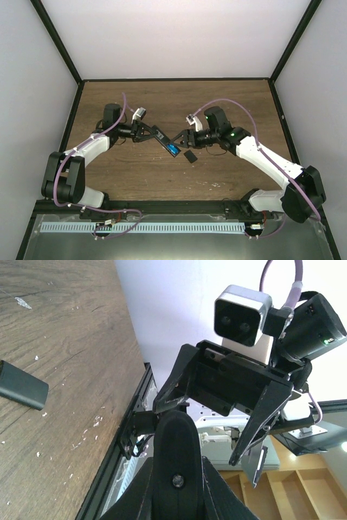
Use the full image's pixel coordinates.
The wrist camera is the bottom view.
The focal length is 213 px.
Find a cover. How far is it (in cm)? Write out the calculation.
Pixel: (22, 385)
Edge pixels: (15, 401), (26, 372)
Apparent span = sqrt((26 - 15)^2 + (401 - 372)^2) = 31 px
Real span ≈ 3.7 cm
Depth = focal length * real span / apparent span = 213 * 3.7 / 31 = 25.4 cm
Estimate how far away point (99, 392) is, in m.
0.435
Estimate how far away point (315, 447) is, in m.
0.711
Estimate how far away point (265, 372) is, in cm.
20.1
